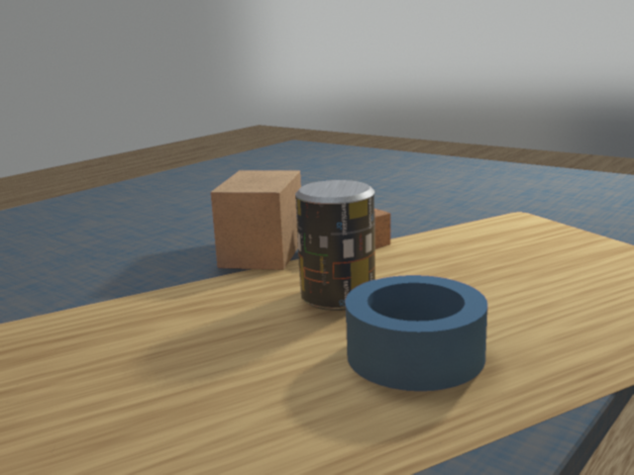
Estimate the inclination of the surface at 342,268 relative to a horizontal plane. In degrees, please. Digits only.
90
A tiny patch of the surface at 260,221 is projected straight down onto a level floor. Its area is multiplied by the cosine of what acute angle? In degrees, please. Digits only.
90
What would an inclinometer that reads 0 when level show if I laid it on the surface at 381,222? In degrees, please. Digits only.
90
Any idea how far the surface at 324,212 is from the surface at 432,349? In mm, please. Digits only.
175
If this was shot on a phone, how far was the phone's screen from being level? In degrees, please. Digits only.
72
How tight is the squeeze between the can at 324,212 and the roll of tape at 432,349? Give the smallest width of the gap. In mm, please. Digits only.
47
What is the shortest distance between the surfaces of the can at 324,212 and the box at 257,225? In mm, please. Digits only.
61
